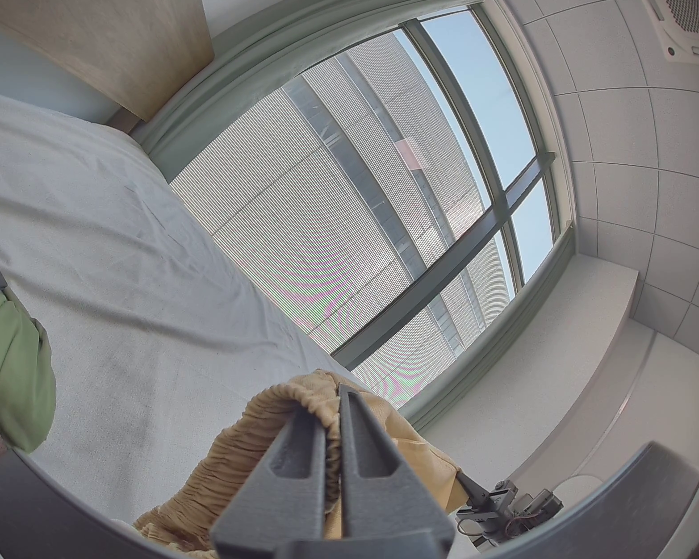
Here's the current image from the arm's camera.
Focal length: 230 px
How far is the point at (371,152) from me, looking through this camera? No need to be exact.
1.1 metres.

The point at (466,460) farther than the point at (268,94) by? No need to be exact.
0.7 metres.

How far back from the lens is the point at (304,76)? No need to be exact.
0.9 metres.

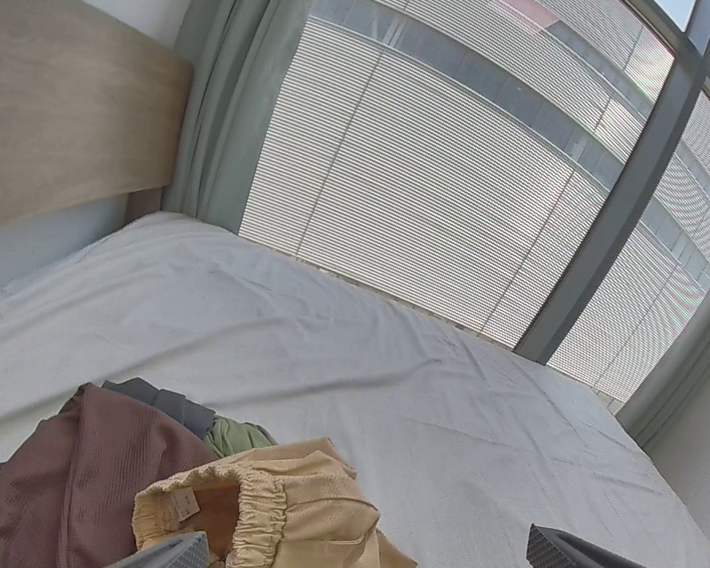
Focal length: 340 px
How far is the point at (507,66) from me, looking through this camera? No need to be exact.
1.2 metres.

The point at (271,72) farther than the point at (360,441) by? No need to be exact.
0.5 metres.

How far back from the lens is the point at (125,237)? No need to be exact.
0.8 metres.

